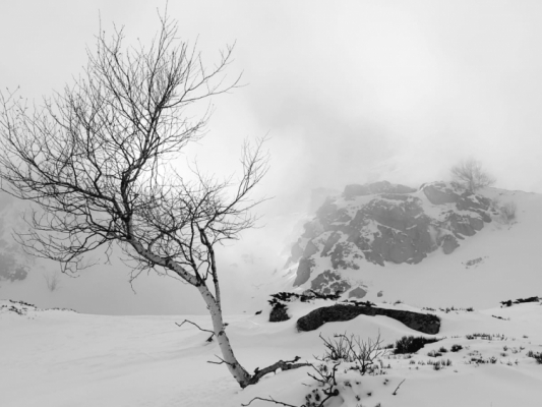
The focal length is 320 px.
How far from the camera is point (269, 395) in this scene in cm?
530

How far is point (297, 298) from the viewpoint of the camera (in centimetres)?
1596

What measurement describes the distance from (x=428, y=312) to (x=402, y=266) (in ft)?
242

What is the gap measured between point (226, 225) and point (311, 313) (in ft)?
25.7

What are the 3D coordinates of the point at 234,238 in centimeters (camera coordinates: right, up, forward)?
(-71, -67, 605)

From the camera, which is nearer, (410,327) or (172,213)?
(172,213)

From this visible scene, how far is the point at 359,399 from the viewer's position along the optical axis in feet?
15.4

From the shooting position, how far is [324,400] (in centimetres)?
464

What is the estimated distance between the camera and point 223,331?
5.81 meters

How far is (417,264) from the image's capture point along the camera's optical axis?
262 feet

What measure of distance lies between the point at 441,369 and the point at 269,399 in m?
2.91

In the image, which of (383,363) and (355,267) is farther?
(355,267)

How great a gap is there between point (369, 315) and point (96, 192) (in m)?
10.6

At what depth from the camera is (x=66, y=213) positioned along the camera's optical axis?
5458mm

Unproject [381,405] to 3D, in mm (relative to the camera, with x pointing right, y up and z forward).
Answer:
(1528, -2808, 4507)

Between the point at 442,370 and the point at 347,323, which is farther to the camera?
the point at 347,323

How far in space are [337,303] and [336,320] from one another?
37.4 inches

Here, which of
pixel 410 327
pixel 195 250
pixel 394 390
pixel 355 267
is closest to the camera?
pixel 394 390

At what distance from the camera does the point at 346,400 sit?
4798mm

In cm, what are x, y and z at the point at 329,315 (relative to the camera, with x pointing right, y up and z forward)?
(225, -436, 1248)

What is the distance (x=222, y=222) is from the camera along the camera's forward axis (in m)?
6.18

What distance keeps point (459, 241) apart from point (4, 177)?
3639 inches

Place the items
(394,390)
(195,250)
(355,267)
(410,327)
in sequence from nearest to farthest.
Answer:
(394,390) < (195,250) < (410,327) < (355,267)
